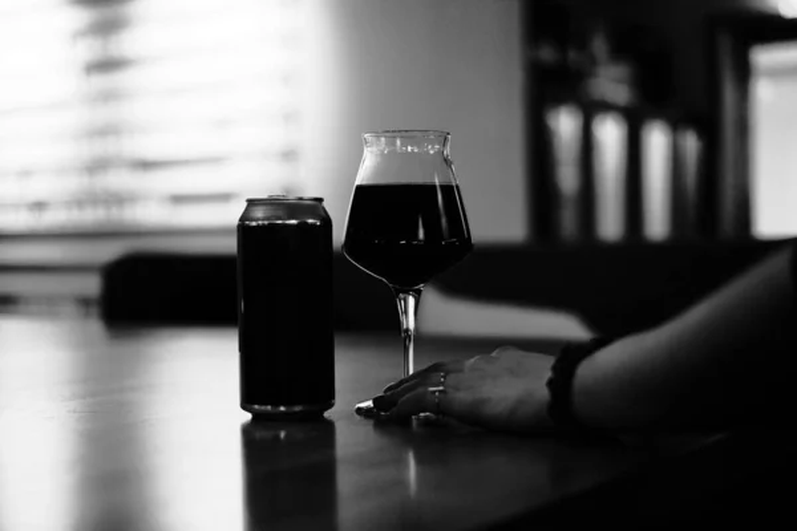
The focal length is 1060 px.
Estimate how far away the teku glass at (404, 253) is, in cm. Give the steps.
Opposite edges: (448, 140), (404, 368)
True span ≈ 21.2 cm
Apparent span = √((448 - 404)² + (368 - 140)²) = 232 px
Depth = focal length × true span / apparent span = 1060 × 21.2 / 232 = 96.9 cm
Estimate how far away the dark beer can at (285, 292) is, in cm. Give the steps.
Opposite edges: (285, 196), (283, 415)
True span ≈ 18.6 cm
Apparent span = √((285 - 283)² + (415 - 196)²) = 219 px
Depth = focal length × true span / apparent span = 1060 × 18.6 / 219 = 90.0 cm
